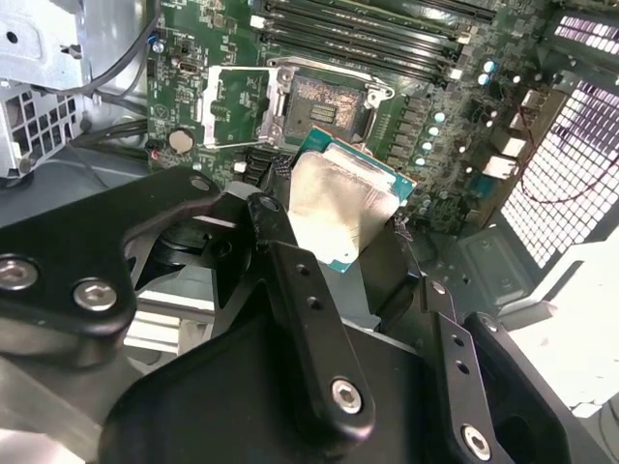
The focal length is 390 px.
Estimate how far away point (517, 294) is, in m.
0.259
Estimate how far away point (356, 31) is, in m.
0.278
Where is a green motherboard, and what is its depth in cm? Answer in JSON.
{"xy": [407, 79], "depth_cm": 29.8}
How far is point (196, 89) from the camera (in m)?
0.307
